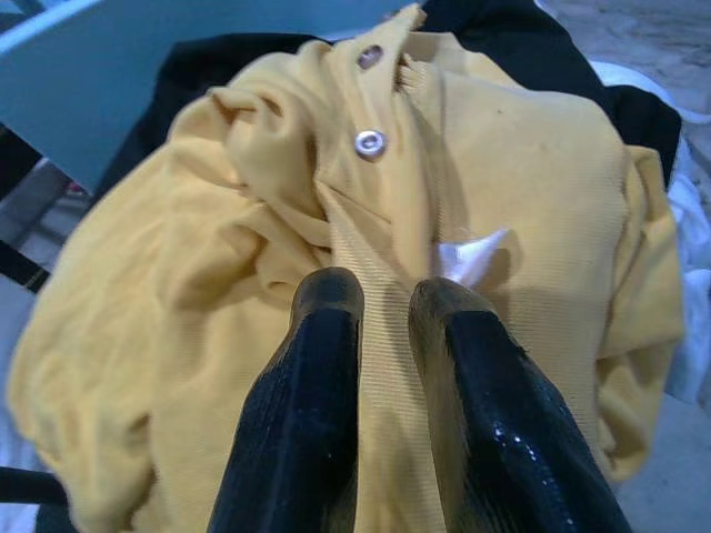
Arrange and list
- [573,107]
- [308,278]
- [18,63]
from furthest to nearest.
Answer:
[18,63], [573,107], [308,278]

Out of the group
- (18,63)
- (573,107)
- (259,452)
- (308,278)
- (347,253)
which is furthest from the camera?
(18,63)

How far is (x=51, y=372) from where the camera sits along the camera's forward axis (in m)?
0.206

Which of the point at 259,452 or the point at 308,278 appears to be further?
the point at 308,278

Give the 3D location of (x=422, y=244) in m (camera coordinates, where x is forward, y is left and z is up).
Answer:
(0.144, -0.020, 0.007)

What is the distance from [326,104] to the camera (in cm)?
17.4

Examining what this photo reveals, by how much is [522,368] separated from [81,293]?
0.212 meters

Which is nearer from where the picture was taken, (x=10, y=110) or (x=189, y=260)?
(x=189, y=260)

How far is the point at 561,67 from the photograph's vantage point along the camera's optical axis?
23.3cm

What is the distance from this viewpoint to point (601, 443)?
16.6 cm

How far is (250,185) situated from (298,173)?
17 mm

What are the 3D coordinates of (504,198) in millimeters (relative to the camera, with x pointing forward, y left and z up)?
(163, -52, 25)

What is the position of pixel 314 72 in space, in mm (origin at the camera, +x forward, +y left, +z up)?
(183, 18, 79)

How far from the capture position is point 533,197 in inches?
6.36

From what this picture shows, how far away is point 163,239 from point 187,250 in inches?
0.78

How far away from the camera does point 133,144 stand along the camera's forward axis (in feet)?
0.945

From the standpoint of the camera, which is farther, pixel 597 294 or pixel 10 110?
pixel 10 110

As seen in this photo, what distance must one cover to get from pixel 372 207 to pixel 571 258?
70 millimetres

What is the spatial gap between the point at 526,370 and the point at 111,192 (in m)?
0.229

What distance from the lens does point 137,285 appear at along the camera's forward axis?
0.638 ft

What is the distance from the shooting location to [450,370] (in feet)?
0.226

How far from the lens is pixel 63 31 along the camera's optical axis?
313mm
